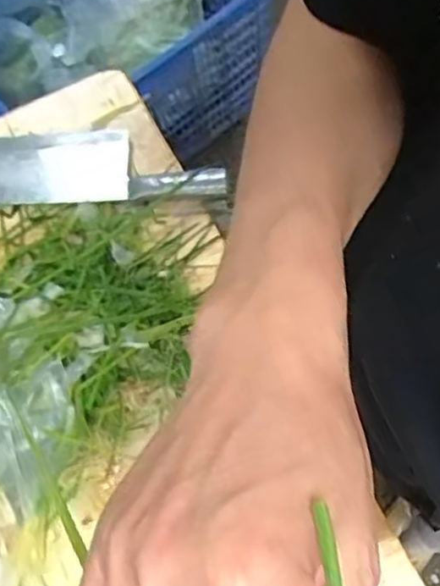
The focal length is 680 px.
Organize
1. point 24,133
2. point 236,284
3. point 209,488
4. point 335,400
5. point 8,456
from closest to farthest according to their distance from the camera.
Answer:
point 209,488
point 335,400
point 236,284
point 8,456
point 24,133

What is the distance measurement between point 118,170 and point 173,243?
126 mm

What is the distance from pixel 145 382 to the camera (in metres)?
0.66

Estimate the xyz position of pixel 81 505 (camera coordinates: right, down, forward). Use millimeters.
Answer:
(-127, 197, 628)

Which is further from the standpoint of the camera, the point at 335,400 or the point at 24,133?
the point at 24,133

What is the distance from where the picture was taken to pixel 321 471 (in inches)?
7.64

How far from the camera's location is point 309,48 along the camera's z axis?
33.8cm

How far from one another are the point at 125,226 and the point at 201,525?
591 millimetres

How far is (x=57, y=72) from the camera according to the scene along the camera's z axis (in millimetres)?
1439

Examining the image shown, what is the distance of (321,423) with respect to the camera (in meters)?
0.21

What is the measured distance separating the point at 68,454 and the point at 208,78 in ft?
3.42

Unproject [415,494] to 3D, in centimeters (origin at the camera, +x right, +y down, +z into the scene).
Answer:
(15.5, 15.9, 51.5)

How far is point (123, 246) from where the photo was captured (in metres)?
0.74

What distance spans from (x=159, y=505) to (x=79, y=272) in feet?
1.74

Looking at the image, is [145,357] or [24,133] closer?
[145,357]

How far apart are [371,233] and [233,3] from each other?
3.650ft

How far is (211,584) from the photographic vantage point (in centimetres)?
17.0

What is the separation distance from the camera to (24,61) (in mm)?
1457

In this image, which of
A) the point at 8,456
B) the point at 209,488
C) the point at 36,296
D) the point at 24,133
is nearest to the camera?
the point at 209,488

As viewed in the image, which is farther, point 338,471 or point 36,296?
point 36,296

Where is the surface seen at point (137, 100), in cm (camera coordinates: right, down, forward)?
(-9.6, -22.8, 83.8)

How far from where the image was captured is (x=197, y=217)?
2.501 ft

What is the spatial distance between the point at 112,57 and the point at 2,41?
0.710ft
